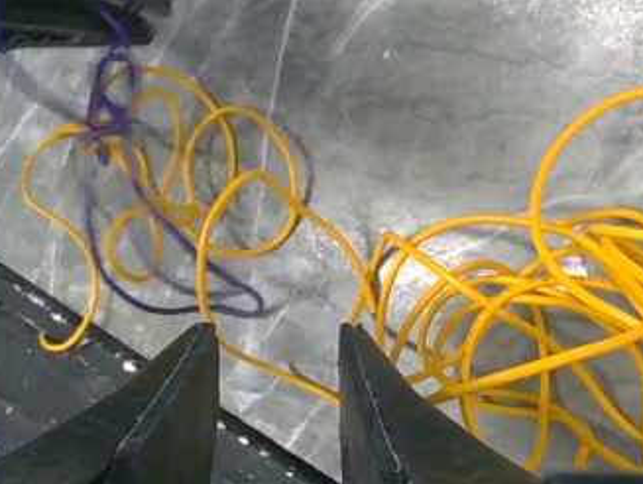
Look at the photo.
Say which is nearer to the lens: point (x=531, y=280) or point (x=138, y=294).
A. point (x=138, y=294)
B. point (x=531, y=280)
B.
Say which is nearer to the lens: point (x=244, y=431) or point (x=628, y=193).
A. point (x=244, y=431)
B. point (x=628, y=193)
B.
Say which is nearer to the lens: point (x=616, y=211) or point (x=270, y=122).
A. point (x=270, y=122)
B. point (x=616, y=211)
B.
